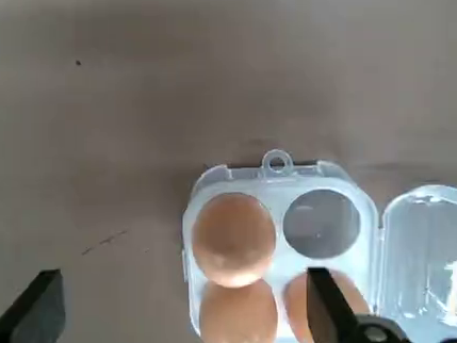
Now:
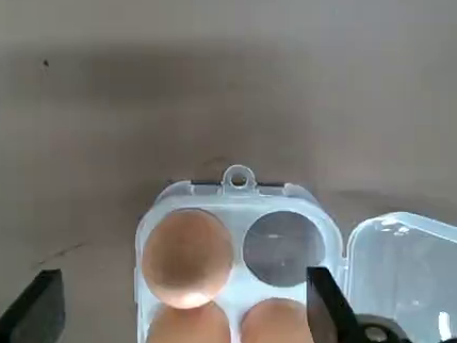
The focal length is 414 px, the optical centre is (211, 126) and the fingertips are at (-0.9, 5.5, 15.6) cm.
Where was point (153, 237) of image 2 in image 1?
[200, 221]
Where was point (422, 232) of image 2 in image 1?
[452, 204]
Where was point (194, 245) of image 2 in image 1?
[238, 228]
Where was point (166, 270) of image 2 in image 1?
[214, 252]
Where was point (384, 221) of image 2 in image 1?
[416, 194]
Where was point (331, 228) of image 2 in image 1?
[366, 203]
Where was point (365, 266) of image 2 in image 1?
[400, 236]
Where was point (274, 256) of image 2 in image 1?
[313, 230]
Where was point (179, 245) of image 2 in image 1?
[224, 228]
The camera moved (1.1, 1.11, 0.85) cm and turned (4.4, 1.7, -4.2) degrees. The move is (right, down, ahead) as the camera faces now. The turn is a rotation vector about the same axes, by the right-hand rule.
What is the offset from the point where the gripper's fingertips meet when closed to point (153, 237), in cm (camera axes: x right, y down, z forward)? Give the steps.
Match in image 1: (200, 221)
Lens distortion: small
Corrected for the turn = (200, 221) rotated by (-4.4, -1.7, 4.2) degrees = (179, 254)
Shift in x = 179 - 153 = 26 px
Pixels from centre = 179 - 211 = -32 px
Depth = (focal length × move right - pixels from centre × move ahead) / shift = (414 × 1.1 - (-32) × 0.85) / 26 = (455.4 - (-27.2)) / 26 = 482.6 / 26 = 18.6 cm
Right of the camera = (x - centre x) × depth / focal length = (153 - 211) × 18.6 / 414 = -2.6 cm
Down from the camera = (y - centre y) × depth / focal length = (237 - 126) × 18.6 / 414 = 5.0 cm
Offset = (right, down, depth) - fingertips = (-2.6, 5.0, 18.6) - (-0.9, 5.5, 15.6) = (-1.7, -0.5, 3.0) cm
Is that point where the fingertips would close? no
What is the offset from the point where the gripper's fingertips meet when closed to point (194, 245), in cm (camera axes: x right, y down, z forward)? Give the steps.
Match in image 1: (238, 228)
Lens distortion: small
Corrected for the turn = (238, 228) rotated by (-4.4, -1.7, 4.2) degrees = (217, 264)
Shift in x = 217 - 194 = 23 px
Pixels from centre = 217 - 211 = 6 px
Depth = (focal length × move right - pixels from centre × move ahead) / shift = (414 × 1.1 - 6 × 0.85) / 23 = (455.4 - 5.1) / 23 = 450.3 / 23 = 19.6 cm
Right of the camera = (x - centre x) × depth / focal length = (194 - 211) × 19.6 / 414 = -0.8 cm
Down from the camera = (y - centre y) × depth / focal length = (245 - 126) × 19.6 / 414 = 5.6 cm
Offset = (right, down, depth) - fingertips = (-0.8, 5.6, 19.6) - (-0.9, 5.5, 15.6) = (0.1, 0.1, 4.0) cm
Is that point where the fingertips would close? no
